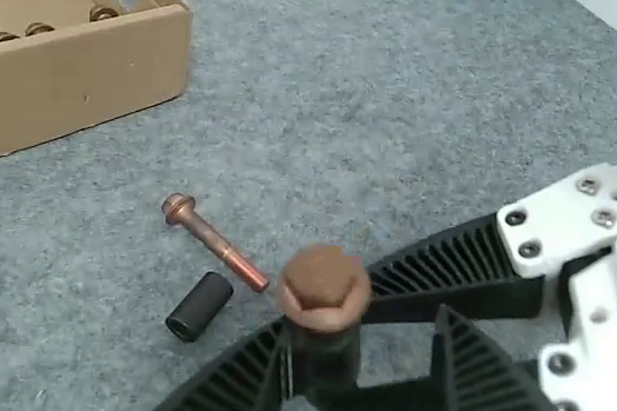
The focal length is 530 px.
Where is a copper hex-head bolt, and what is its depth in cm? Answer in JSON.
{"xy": [323, 283], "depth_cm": 11.8}
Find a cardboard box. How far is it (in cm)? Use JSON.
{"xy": [38, 88], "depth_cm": 29.1}
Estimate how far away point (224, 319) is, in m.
0.28
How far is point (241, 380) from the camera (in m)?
0.10
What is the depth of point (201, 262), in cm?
29.9
